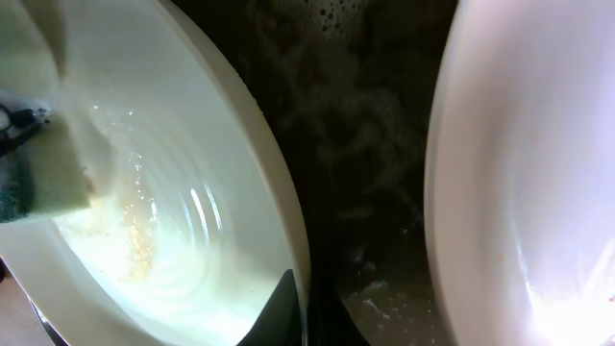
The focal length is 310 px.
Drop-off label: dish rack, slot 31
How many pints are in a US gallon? 8 pints
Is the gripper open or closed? Can't tell clearly from this view
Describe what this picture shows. A close view of two shiny white dishes on a dark, wet surface, with a pale sponge-like object over the left dish and black pointed tips at the bottom edge.
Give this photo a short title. White dishes on a wet, dark surface
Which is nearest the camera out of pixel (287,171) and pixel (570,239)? pixel (570,239)
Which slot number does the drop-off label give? The label gives slot 31.
